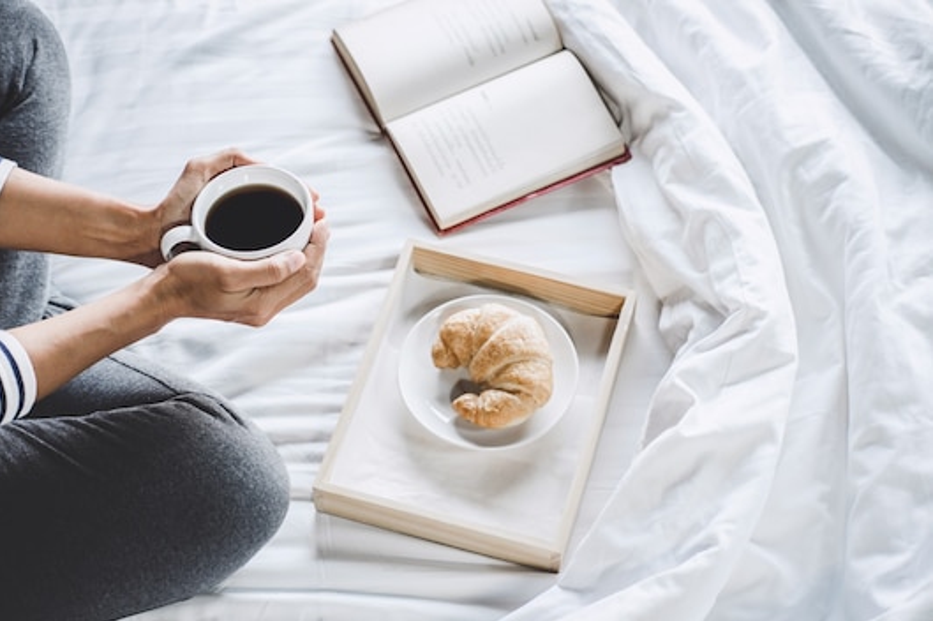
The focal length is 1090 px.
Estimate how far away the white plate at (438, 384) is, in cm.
101.9
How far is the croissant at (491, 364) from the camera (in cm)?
97.4
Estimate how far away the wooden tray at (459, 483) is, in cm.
99.7
